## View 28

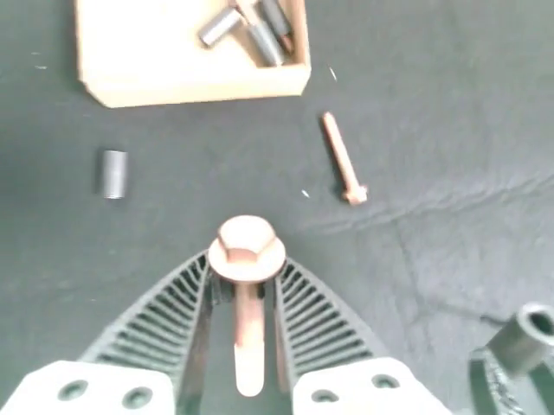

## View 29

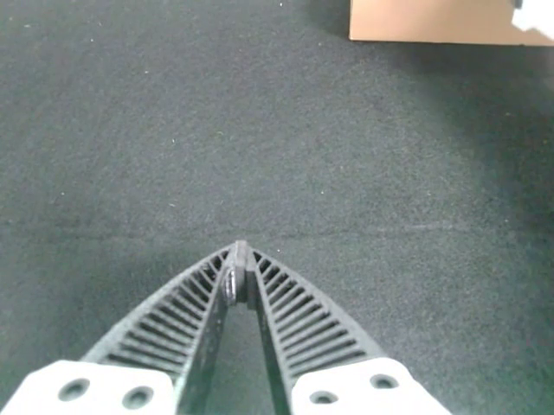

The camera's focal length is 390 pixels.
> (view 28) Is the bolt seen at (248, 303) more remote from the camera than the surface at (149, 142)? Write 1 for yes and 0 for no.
0
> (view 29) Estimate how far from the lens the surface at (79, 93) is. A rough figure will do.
0.25 metres
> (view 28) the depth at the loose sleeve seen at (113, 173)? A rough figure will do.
0.28 metres
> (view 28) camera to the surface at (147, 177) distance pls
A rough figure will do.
0.29 metres
